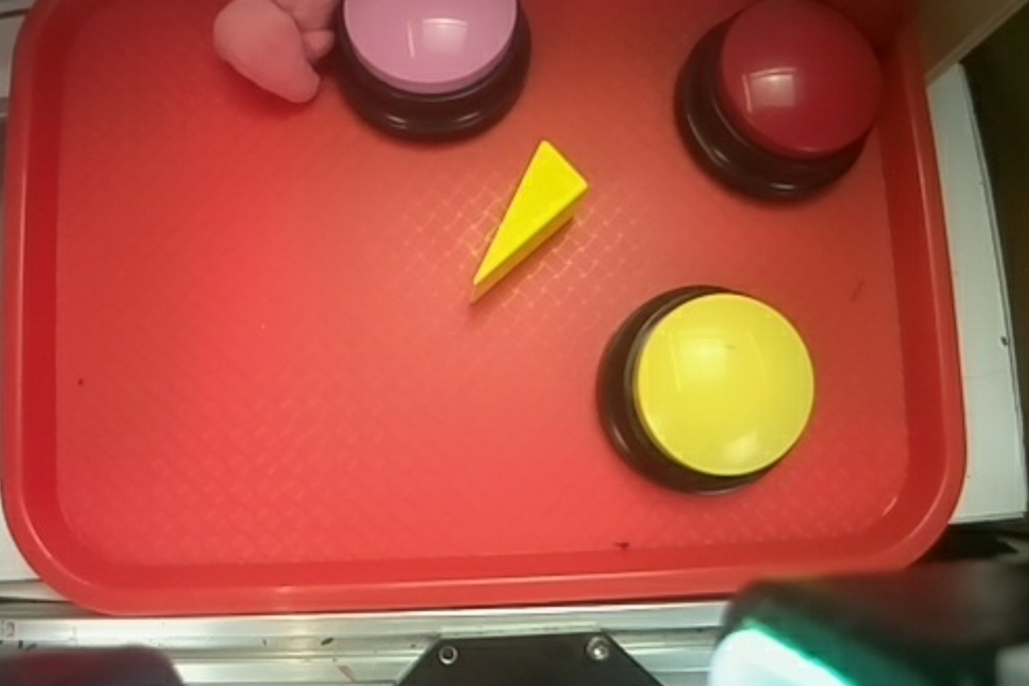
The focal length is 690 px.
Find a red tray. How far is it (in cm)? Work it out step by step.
Pixel: (252, 414)
Edges: (5, 275), (946, 275)
Size in the image = 946 − 5 = 941 px
True size ≈ 41.1 cm
Depth = focal length × true size / size in the image = 690 × 41.1 / 941 = 30.1 cm
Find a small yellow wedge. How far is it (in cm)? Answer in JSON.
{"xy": [531, 217], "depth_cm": 26.9}
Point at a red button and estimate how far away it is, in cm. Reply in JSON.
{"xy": [799, 82], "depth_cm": 27.2}
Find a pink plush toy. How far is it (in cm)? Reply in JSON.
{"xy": [273, 30], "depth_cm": 27.4}
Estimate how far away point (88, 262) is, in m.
0.30
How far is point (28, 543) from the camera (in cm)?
27.5
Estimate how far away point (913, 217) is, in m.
0.30
